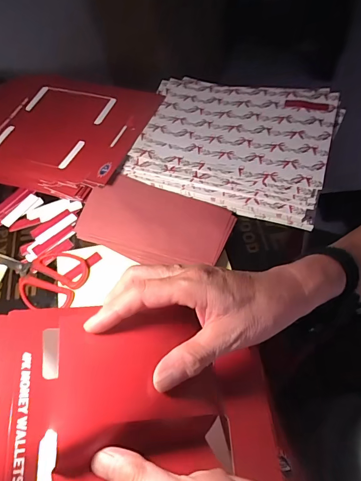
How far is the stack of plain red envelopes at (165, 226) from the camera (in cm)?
46.6
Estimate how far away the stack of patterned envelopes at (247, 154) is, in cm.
52.6
